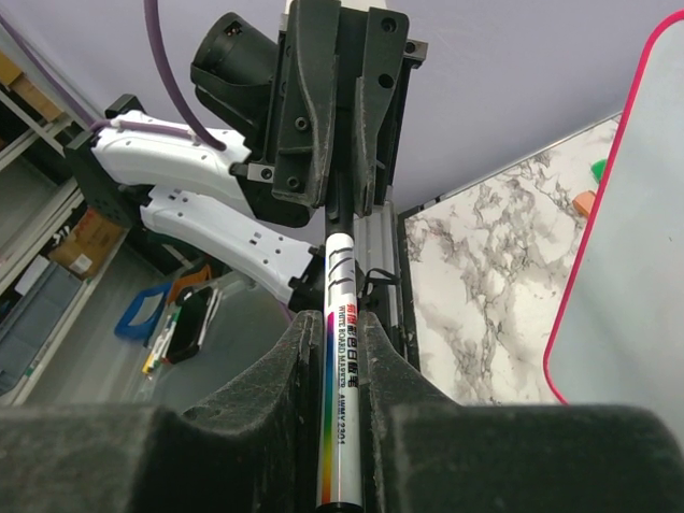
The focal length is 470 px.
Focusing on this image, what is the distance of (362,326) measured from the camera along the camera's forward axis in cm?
12.5

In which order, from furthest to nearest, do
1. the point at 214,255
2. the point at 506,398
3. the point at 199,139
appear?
1. the point at 214,255
2. the point at 506,398
3. the point at 199,139

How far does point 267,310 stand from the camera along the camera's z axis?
820 mm

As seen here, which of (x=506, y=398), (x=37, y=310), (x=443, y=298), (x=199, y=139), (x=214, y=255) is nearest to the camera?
(x=199, y=139)

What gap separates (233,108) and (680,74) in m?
0.28

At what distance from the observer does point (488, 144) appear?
733mm

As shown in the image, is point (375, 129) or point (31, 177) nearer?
point (375, 129)

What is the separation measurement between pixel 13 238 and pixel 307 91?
2.75 metres

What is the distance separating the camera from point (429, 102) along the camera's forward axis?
0.70 meters

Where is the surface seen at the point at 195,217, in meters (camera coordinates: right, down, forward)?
(-0.163, -0.043, 0.528)

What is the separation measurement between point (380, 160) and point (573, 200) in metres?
0.41

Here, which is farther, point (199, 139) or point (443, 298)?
point (443, 298)

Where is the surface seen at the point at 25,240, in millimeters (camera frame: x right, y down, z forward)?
(-1538, -78, 2306)

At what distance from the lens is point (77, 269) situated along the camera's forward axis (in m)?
2.35

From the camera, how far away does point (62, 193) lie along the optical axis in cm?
257.3

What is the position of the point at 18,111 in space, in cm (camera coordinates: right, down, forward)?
(-155.6, -70.0, 228.9)

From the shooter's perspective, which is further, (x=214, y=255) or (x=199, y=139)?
(x=214, y=255)

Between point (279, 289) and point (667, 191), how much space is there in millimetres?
380

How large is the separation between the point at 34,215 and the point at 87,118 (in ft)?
7.30

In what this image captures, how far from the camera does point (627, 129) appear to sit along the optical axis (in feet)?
0.99

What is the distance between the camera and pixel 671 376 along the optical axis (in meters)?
0.28

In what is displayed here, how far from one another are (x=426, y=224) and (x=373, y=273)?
0.11 meters

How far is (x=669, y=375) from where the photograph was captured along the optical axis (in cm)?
28.0
